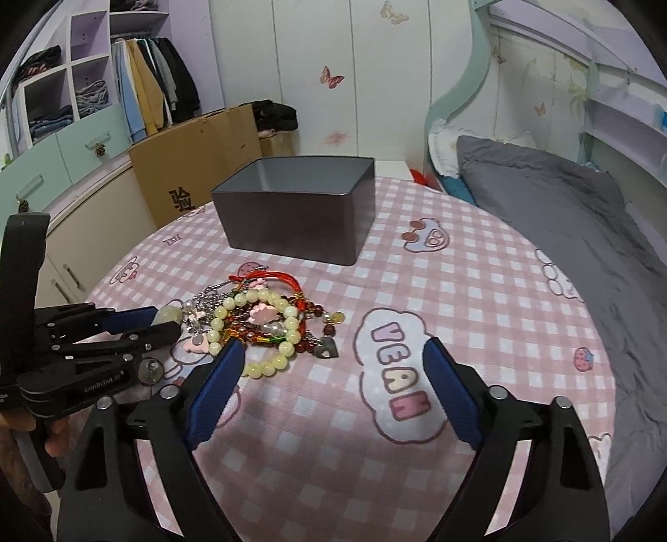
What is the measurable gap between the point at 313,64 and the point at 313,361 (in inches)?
54.90

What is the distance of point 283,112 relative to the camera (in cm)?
102.6

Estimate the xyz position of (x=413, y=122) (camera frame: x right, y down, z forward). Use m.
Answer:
(0.428, -0.788, 1.156)

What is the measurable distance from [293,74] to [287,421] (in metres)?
1.445

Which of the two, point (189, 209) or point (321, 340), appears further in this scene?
point (189, 209)

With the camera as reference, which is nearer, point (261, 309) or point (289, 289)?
point (261, 309)

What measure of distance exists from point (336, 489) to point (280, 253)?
20.0 centimetres

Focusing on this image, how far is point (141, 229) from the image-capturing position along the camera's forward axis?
2.786ft

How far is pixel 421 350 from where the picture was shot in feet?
0.508

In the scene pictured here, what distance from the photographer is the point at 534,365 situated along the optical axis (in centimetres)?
12.8

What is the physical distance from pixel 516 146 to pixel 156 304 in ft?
4.552

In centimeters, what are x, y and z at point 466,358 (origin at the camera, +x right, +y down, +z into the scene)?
(8.7, 5.6, 14.5)

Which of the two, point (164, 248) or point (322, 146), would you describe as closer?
point (164, 248)

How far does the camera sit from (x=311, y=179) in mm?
206

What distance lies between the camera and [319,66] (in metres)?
1.006

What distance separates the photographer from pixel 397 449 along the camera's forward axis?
110mm

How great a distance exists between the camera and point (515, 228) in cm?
59.4

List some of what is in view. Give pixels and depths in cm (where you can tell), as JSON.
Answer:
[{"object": "open dark metal box", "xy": [292, 225], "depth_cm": 21.3}, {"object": "cardboard box", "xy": [196, 167], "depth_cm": 72.3}, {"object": "pale green jade pendant", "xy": [169, 314], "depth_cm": 18.4}, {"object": "pale bead bracelet", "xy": [267, 367]}, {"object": "grey cover", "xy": [563, 209]}]
